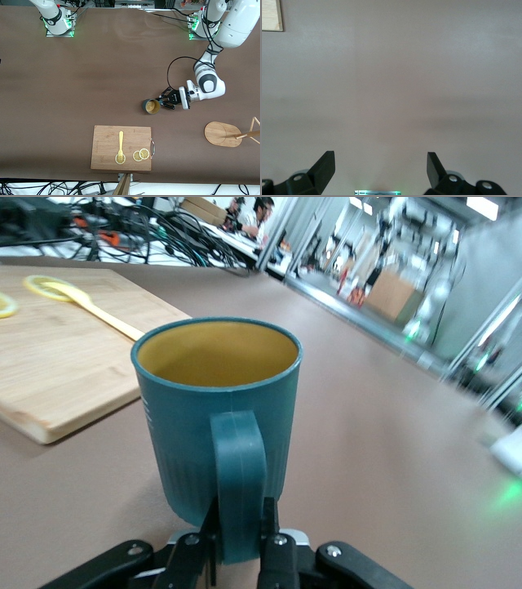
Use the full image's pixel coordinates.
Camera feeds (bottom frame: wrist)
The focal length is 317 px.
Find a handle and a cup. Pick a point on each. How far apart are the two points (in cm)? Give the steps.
Handle: at (238, 475), depth: about 10.8 cm
Cup: at (204, 409), depth: about 11.6 cm
Offset across the image: about 2.6 cm
Depth offset = 11.6 - 10.8 = 0.8 cm
Total distance = sqrt(offset across the image^2 + depth offset^2) = sqrt(2.6^2 + 0.8^2) = 2.7 cm
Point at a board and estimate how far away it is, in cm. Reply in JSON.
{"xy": [48, 368], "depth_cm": 26.1}
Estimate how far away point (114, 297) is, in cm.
43.0
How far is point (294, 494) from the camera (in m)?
0.30
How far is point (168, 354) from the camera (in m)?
0.16
